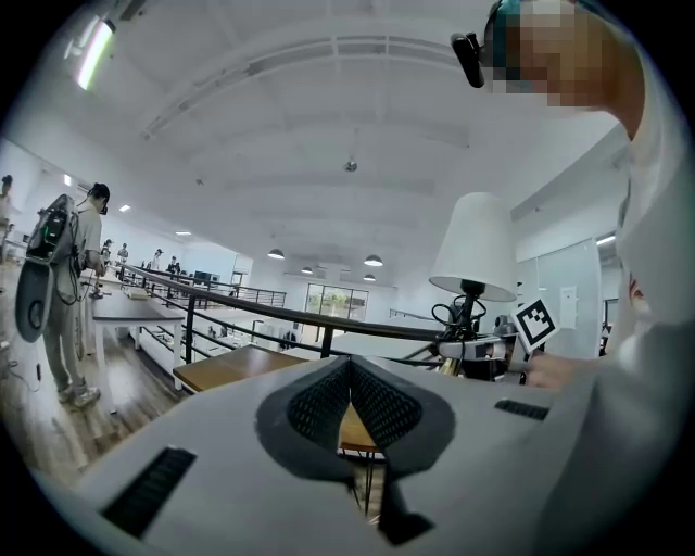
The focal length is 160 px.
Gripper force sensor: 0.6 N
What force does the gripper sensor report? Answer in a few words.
0.6 N
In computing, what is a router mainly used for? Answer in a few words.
Directing data between networks
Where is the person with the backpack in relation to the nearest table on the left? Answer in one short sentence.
The person is standing next to the table.
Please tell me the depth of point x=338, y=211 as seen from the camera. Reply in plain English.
Somewhere near 452 cm.
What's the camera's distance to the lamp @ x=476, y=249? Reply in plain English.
20 cm from the camera.
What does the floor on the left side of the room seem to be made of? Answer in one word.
Wood
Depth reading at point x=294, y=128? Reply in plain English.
Looks like 205 cm.
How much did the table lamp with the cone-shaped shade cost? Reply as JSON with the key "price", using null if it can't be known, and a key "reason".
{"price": null, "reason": "The photo can't show what the lamp cost."}
